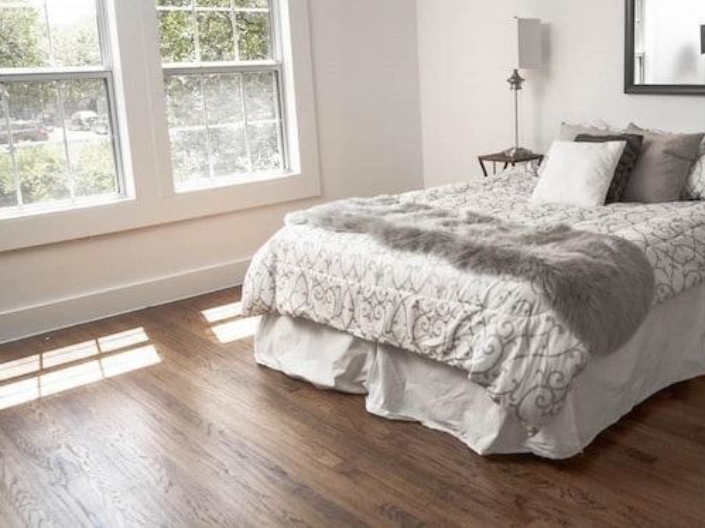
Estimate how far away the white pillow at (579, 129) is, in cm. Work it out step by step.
Opposite edges: (558, 132), (613, 131)
Actual span ≈ 31.5 cm
Span in the image = √((613 − 558)² + (132 − 131)²) = 55 px
Focal length ≈ 760 px
Depth = focal length × actual span ÷ span in the image = 760 × 31.5 ÷ 55 = 435.3 cm
